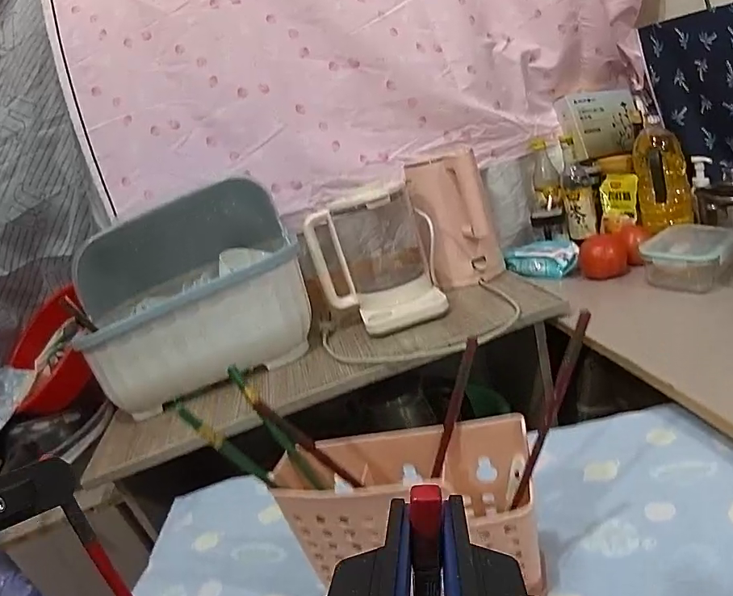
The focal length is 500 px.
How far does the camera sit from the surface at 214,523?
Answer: Approximately 0.556 m
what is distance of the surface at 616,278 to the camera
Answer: Approximately 0.820 m
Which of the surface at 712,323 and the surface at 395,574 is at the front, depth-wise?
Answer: The surface at 395,574
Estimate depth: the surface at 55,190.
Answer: Approximately 0.894 m
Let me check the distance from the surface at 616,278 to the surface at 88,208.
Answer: Approximately 1.037 m
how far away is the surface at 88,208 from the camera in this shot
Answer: Approximately 0.920 m
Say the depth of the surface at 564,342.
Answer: Approximately 0.800 m
